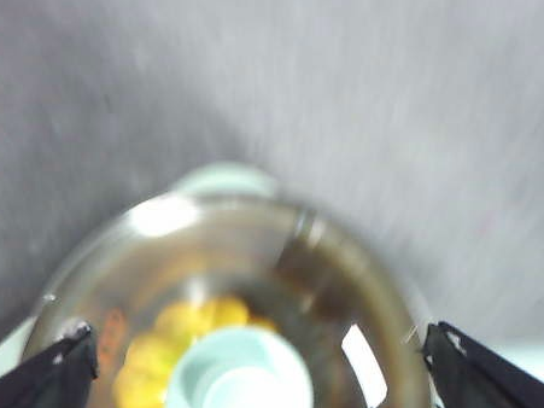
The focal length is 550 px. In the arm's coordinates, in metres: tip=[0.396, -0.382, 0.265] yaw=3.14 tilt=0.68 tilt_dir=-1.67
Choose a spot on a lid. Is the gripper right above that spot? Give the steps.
Lid: at (229, 342)
Where the gripper would land: (255, 356)
Gap right in the image ≈ -0.007 m
Gap up in the image ≈ 0.005 m
Image right, in the arm's axes = (cos(yaw), sin(yaw)) = (cos(3.14), sin(3.14)) = (-1.000, 0.002)
Image up, in the arm's axes = (-sin(yaw), cos(yaw)) = (-0.002, -1.000)
Move = gap right × image right + gap up × image up = -0.007 × (-1.000, 0.002) + 0.005 × (-0.002, -1.000) = (0.007, -0.005) m
Goal = tip + move = (0.396, -0.382) + (0.007, -0.005) = (0.403, -0.387) m
Length of the move = √(0.007² + (-0.005)²) = 0.009 m
Lined up (within 0.02 m)? 0.009 < 0.02, so yes
